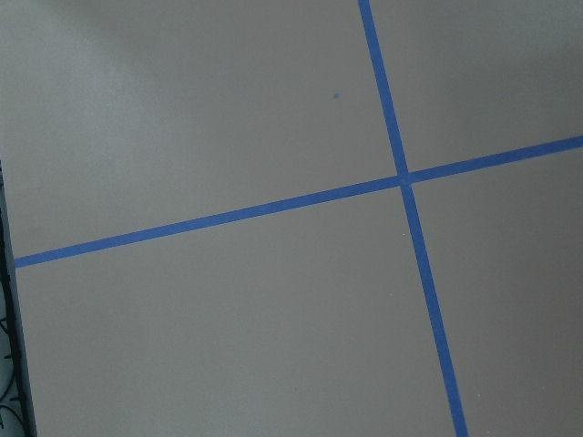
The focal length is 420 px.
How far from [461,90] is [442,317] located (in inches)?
8.05

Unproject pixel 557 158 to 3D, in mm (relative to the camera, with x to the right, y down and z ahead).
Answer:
(231, -54, 367)

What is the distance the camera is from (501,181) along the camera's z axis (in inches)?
14.68

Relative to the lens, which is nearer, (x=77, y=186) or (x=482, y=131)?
(x=482, y=131)

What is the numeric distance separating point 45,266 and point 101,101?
0.584ft

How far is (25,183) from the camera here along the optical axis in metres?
0.440

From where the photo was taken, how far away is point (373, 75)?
395 mm

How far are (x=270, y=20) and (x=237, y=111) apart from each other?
0.311 feet

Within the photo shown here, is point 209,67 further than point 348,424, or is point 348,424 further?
point 209,67

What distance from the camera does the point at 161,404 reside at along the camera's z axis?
0.405 m

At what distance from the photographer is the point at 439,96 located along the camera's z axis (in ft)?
1.263

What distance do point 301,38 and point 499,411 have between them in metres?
0.382

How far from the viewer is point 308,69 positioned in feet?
1.325

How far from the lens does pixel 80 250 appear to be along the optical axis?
42.5 centimetres

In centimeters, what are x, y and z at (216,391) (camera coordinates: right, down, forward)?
(-7.1, 16.2, 39.8)

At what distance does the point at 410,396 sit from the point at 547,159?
0.240 meters

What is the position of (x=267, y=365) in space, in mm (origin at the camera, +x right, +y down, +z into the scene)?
(-23, 135, 392)

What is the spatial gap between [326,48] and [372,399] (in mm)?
327

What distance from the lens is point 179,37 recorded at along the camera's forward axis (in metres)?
0.425

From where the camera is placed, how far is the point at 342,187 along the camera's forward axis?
0.392m
